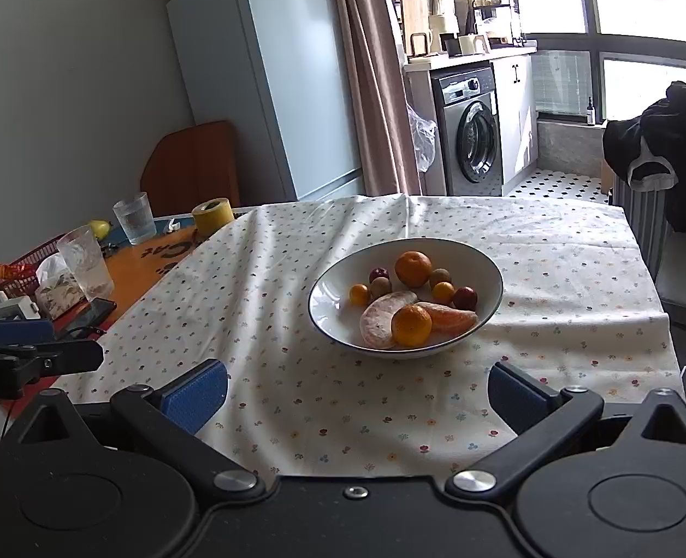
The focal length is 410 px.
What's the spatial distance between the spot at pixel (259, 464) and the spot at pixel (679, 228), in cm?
132.5cm.
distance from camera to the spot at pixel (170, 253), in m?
0.754m.
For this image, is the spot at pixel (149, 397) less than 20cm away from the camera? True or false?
True.
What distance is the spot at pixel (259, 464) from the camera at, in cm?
31.0cm.
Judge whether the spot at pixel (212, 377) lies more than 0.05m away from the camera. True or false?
True.
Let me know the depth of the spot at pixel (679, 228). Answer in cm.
94.6cm.
